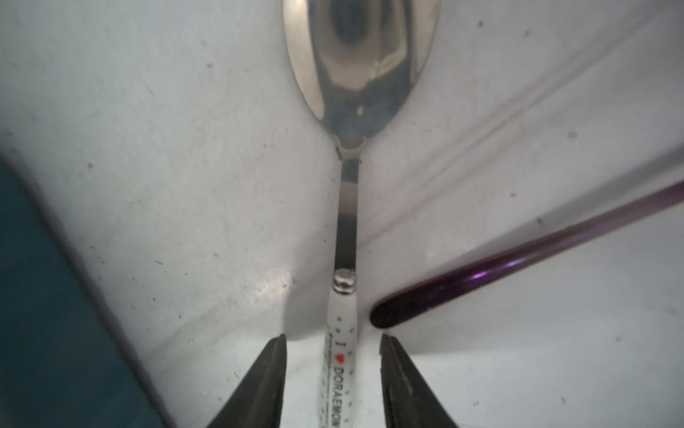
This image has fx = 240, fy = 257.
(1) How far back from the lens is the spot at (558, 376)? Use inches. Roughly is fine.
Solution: around 4 in
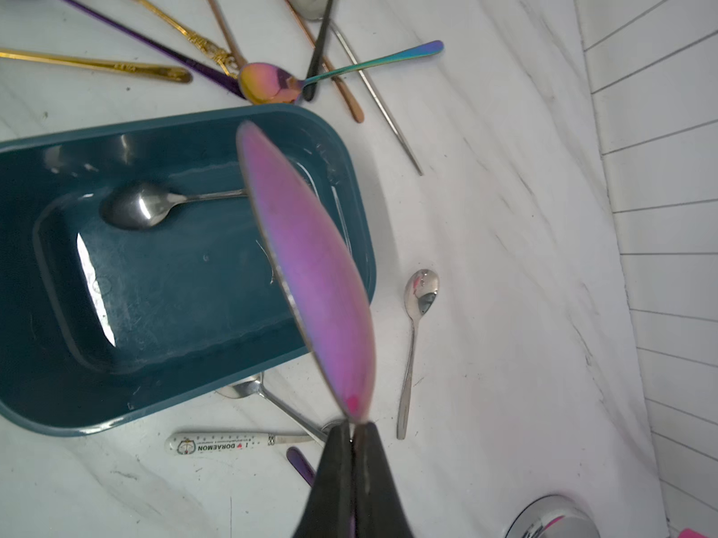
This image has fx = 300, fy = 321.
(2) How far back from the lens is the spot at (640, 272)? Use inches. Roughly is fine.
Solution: around 17 in
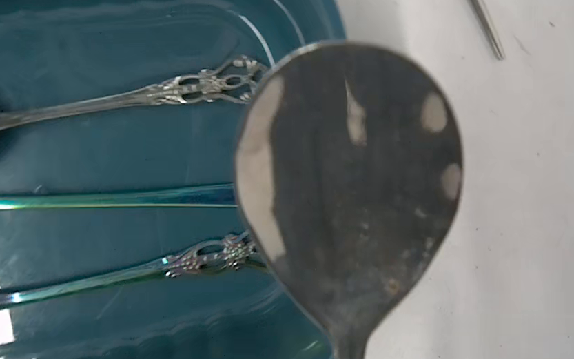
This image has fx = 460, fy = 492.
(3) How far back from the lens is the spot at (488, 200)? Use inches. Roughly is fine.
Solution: around 9 in
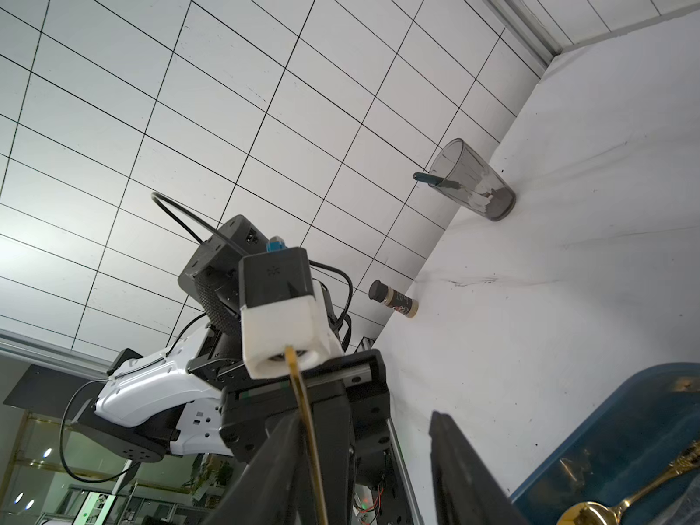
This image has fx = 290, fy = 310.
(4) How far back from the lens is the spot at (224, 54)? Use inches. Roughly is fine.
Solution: around 21 in
